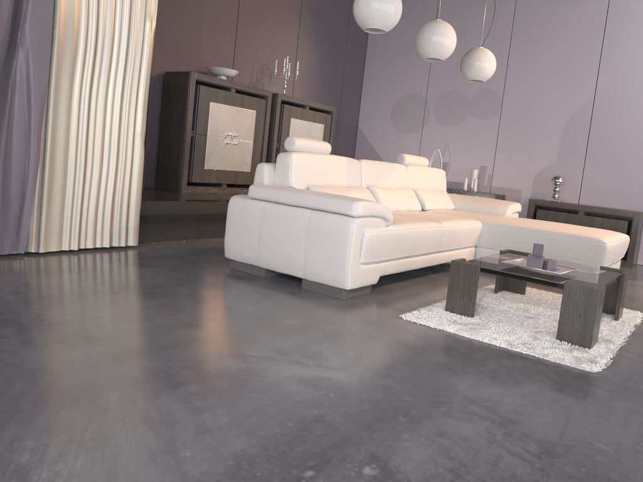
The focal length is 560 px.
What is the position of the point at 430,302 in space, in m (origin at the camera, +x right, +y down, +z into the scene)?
(0.61, 0.50, 3.09)

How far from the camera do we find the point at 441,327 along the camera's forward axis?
2561 mm

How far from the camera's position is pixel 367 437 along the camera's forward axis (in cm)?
148

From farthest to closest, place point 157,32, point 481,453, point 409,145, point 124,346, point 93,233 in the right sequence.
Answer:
point 409,145, point 157,32, point 93,233, point 124,346, point 481,453

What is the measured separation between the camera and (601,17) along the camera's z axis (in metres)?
5.98

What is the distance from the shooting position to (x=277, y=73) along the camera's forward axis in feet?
20.8

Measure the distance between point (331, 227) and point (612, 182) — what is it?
4.30 m

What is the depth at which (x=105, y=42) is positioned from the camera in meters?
3.39

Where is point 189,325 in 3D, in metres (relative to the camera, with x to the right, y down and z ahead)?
(-0.53, 0.45, 2.25)

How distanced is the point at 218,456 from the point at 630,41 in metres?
6.18

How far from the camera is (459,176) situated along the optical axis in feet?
22.8

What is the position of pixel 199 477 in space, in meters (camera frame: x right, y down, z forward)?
(-0.27, 0.58, 1.22)

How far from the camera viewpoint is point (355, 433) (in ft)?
4.89

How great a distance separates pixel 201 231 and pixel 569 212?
13.1 feet

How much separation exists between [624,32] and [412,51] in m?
2.48

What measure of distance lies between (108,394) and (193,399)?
0.78ft

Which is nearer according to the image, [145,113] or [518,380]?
[518,380]

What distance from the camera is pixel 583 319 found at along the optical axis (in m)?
2.49

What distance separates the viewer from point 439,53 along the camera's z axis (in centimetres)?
408

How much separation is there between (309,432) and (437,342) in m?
1.04

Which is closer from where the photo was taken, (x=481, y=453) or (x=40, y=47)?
(x=481, y=453)

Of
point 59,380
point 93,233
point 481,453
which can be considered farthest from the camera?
point 93,233
